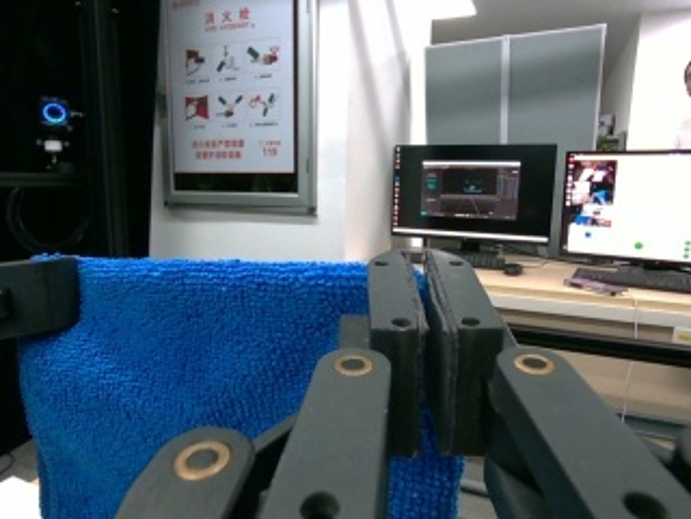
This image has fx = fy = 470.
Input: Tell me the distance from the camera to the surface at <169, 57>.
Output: 1.69 m.
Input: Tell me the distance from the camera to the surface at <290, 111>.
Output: 1.53 m.
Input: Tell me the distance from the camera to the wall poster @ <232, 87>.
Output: 1.60 m.
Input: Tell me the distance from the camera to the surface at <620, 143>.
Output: 3.46 m.
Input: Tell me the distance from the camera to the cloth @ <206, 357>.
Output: 0.15 m.
